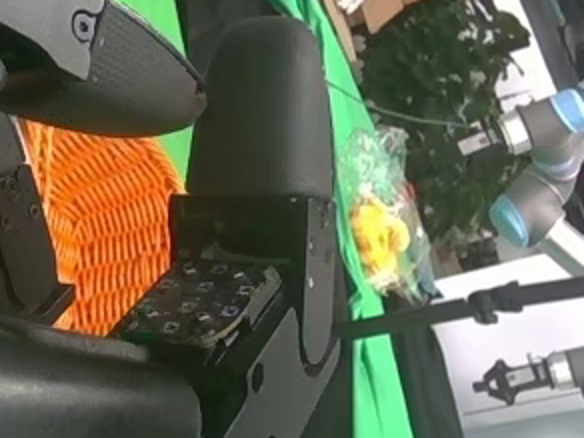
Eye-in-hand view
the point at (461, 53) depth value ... 182.5 in
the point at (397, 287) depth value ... 47.7 in
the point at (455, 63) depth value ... 182.9 in
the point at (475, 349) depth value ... 64.8 in
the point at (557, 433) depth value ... 64.3 in
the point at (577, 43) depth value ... 237.0 in
